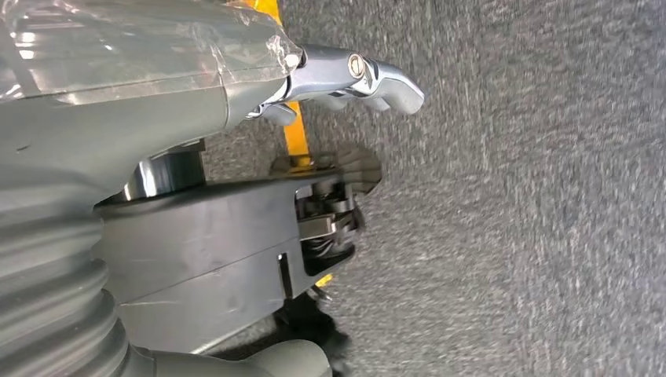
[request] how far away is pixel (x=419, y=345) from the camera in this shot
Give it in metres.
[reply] 0.556 m
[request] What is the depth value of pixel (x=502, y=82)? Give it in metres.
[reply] 0.450 m
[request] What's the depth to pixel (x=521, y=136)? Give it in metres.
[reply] 0.459 m
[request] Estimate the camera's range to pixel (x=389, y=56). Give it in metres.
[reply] 0.471 m
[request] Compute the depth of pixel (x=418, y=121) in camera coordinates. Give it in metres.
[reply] 0.482 m
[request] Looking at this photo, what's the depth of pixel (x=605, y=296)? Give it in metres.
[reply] 0.481 m
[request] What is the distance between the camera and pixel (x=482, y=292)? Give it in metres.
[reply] 0.515 m
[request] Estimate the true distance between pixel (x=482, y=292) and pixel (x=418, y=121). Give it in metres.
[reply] 0.277 m
